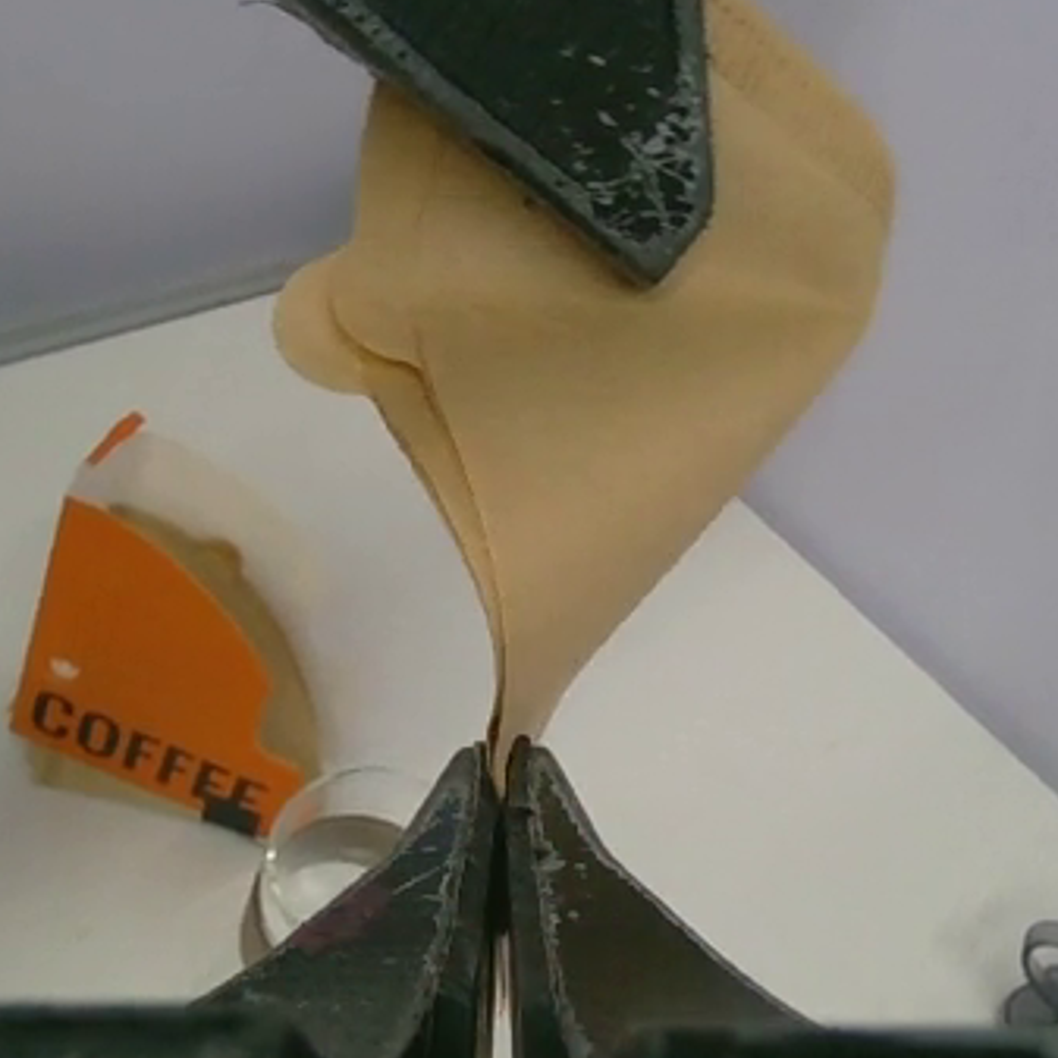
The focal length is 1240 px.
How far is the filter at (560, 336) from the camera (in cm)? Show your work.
True span ≈ 5.8 cm
Edges: (362, 172), (742, 486)
Span in the image = √((742 − 362)² + (486 − 172)²) = 493 px
Depth = focal length × true span / span in the image = 1240 × 5.8 / 493 = 14.6 cm
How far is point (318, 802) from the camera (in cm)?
40.5
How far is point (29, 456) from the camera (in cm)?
61.4
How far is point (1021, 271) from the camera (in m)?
0.63
